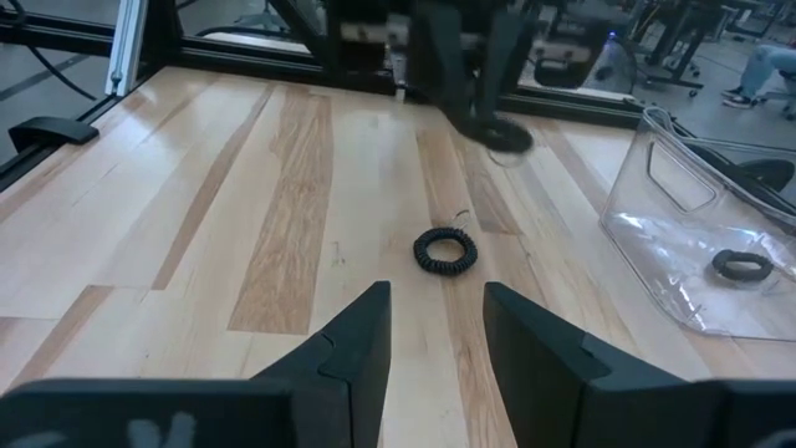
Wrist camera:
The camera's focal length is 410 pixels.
lateral correction for the black coil seen at (x=445, y=268):
right
